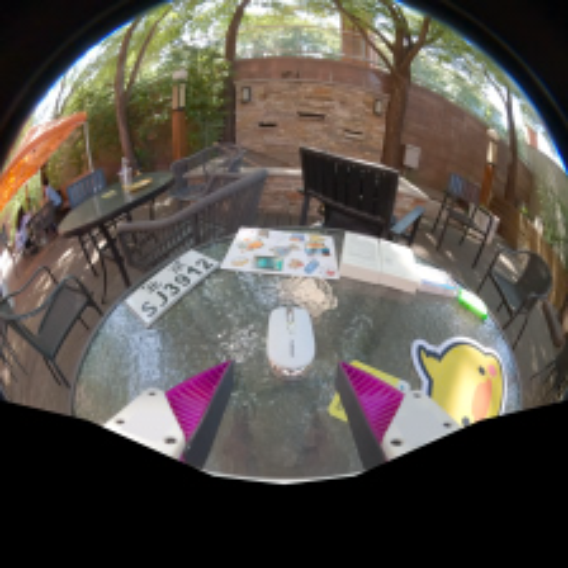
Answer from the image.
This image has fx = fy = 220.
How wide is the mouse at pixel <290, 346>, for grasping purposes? approximately 5.4 cm
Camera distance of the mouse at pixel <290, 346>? approximately 24.9 cm
